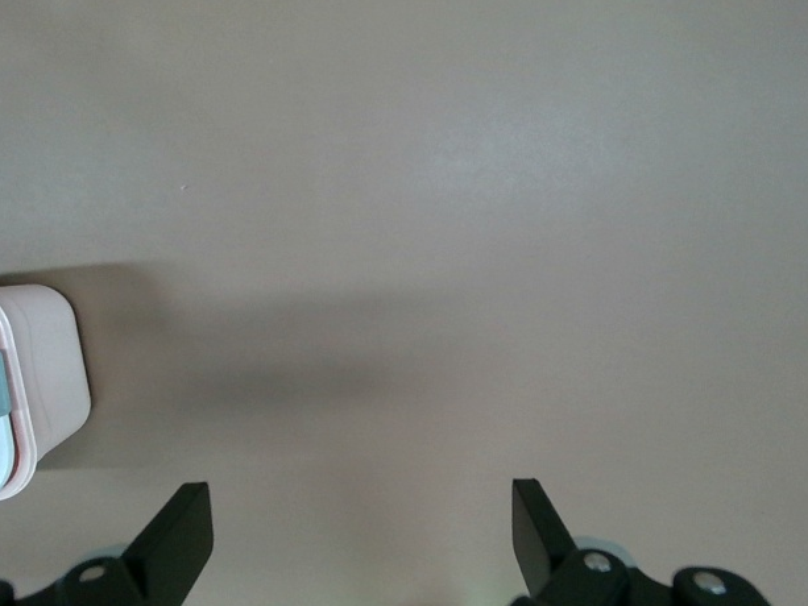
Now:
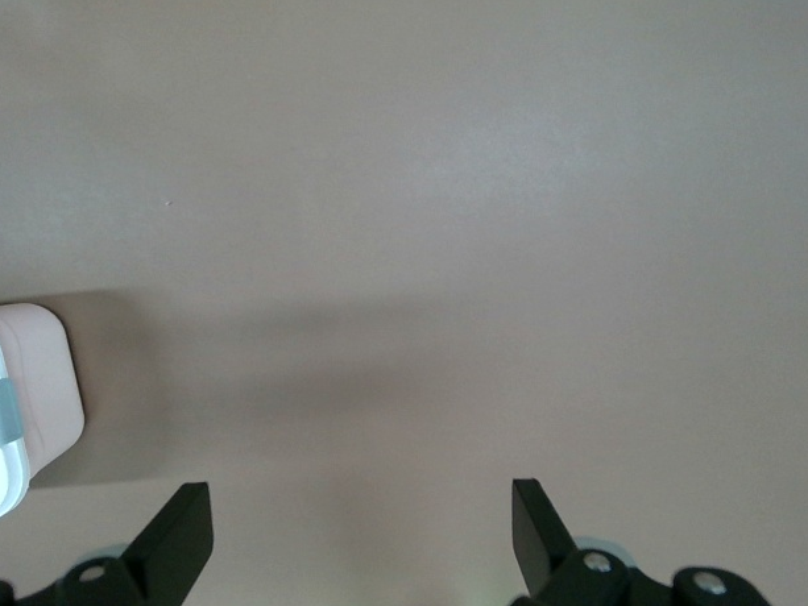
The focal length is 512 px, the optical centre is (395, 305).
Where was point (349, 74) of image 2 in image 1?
[374, 62]
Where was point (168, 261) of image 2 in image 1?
[181, 246]
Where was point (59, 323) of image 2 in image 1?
[69, 307]
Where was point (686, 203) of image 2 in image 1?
[709, 206]
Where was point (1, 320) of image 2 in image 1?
[12, 300]
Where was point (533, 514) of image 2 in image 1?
on the gripper
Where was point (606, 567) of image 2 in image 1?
on the gripper
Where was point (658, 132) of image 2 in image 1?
[685, 133]
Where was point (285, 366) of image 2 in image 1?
[296, 357]
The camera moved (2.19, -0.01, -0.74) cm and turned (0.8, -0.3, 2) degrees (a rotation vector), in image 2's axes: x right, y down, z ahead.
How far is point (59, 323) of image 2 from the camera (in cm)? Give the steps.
Match in image 1: (69, 307)
Lens distortion: small
Corrected for the turn = (69, 307) rotated by (-0.8, 0.3, -2) degrees = (73, 325)
Shift in x = 73 - 59 = 14 px
Pixels from centre = 73 - 395 = -322 px
Depth = (focal length * move right - pixels from centre * move ahead) / shift = (512 * 2.19 - (-322) * (-0.74)) / 14 = (1121.28 - 238.28) / 14 = 883 / 14 = 63.1 cm
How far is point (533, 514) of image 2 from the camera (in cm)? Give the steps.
Match in image 1: it moves with the camera, so can't triangulate
Depth by eye ~ 13.2 cm
